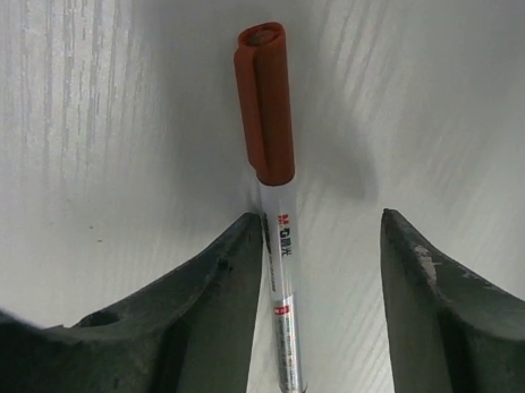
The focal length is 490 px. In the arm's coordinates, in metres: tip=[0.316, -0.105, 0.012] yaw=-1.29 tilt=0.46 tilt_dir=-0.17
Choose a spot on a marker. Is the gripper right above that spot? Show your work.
Marker: at (262, 45)
Going straight down, the gripper lands at: (316, 212)
Offset right in the image ≈ -0.014 m
Offset up in the image ≈ 0.056 m
Image right, in the arm's axes = (cos(yaw), sin(yaw)) = (cos(-1.29), sin(-1.29)) = (0.277, -0.961)
Image up, in the arm's axes = (-sin(yaw), cos(yaw)) = (0.961, 0.277)
Move = offset right * image right + offset up * image up = -0.014 * (0.277, -0.961) + 0.056 * (0.961, 0.277) = (0.050, 0.029) m
New position = tip + move = (0.316, -0.105) + (0.050, 0.029) = (0.366, -0.076) m
Length of the move = sqrt(0.050^2 + 0.029^2) = 0.058 m
Lined up (within 0.02 m)? 0.058 >= 0.02, so no
